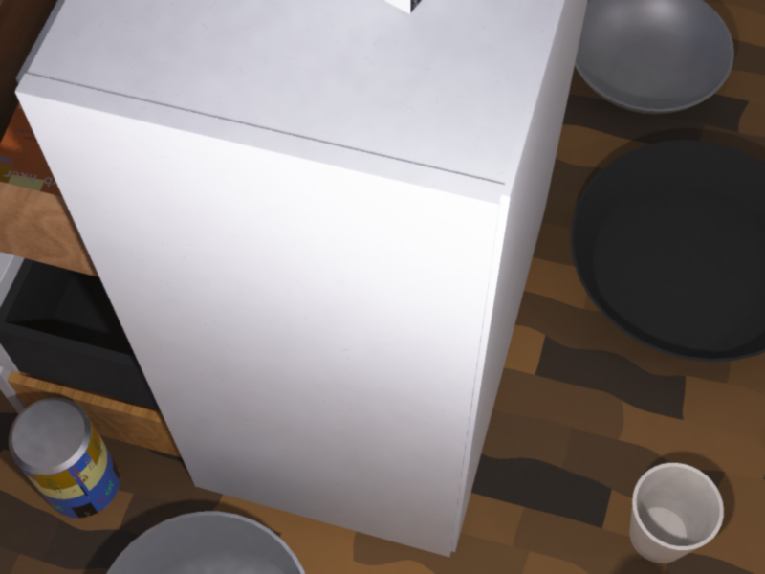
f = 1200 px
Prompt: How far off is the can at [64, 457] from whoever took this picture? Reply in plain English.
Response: Judging by eye, the can at [64, 457] is 95.0 cm from the camera.

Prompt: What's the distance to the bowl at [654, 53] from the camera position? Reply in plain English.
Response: The distance between the camera and the bowl at [654, 53] comes out to 128.3 cm.

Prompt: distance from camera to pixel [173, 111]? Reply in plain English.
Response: The camera sees pixel [173, 111] at a depth of 55.6 cm.

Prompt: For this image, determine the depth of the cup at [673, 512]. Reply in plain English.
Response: The distance between the camera and the cup at [673, 512] comes out to 104.4 cm.

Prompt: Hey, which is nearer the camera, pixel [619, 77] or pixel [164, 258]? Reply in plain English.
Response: Depth-wise, of pixel [619, 77] and pixel [164, 258], the nearer is pixel [164, 258].

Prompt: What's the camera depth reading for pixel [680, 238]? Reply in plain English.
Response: The picture puts pixel [680, 238] at a depth of 117.4 cm.

